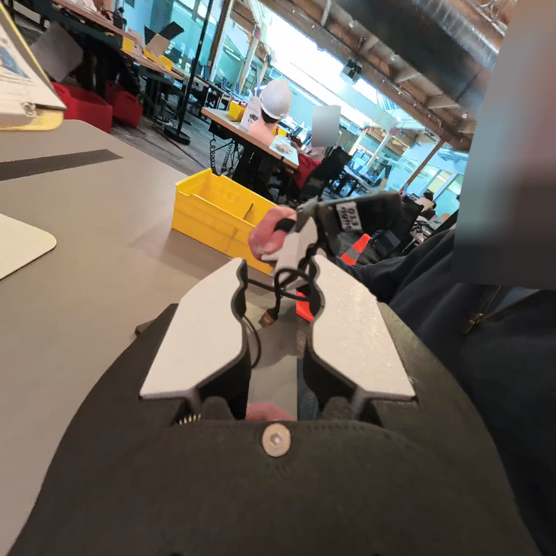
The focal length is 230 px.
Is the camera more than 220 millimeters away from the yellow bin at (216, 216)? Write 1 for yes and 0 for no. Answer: 1
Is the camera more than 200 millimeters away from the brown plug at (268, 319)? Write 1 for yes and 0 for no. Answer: 1
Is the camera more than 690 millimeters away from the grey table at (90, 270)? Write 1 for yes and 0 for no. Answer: 0
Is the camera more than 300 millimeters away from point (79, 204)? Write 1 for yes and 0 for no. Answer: 1
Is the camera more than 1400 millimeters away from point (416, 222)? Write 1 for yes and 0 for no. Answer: 1
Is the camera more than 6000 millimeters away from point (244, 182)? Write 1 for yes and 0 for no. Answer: 0
